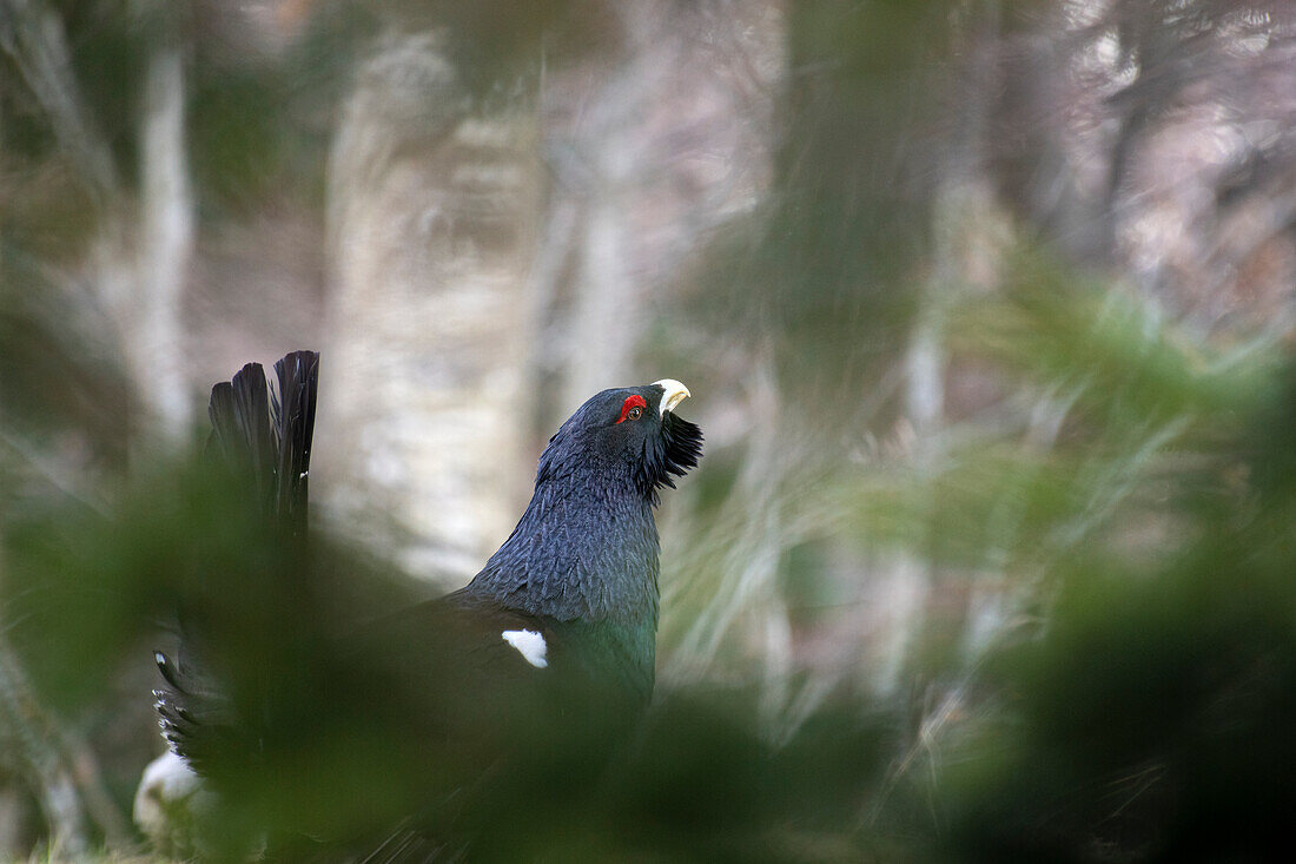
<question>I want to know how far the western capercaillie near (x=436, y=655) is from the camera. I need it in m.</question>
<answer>1.099 m</answer>
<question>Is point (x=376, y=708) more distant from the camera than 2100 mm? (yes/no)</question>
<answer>no</answer>
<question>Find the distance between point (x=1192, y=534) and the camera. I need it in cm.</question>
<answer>102.1 cm</answer>
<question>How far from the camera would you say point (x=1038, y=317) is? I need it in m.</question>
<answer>1.071 m</answer>
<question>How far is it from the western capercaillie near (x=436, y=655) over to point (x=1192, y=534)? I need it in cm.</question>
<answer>52.5 cm</answer>
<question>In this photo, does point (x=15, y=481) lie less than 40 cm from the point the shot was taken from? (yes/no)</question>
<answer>no</answer>
